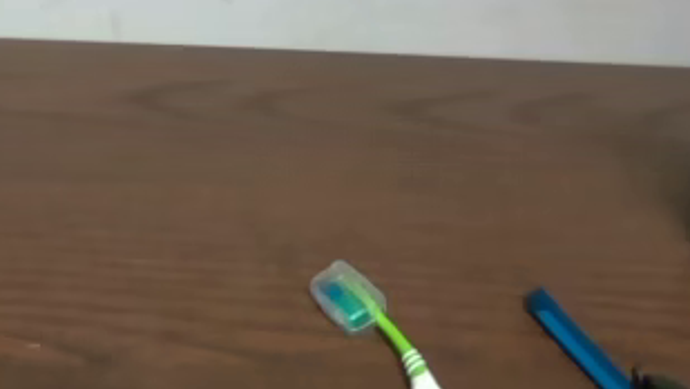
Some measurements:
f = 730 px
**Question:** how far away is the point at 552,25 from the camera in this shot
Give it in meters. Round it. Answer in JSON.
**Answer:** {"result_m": 0.64}

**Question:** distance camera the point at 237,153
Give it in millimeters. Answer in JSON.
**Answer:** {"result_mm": 465}

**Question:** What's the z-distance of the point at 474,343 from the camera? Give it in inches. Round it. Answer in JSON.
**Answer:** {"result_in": 14}

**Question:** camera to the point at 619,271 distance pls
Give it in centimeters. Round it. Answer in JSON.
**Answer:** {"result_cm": 42}

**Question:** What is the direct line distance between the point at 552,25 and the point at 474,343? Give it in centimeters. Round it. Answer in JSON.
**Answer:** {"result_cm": 37}

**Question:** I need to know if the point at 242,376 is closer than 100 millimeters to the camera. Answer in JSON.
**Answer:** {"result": false}

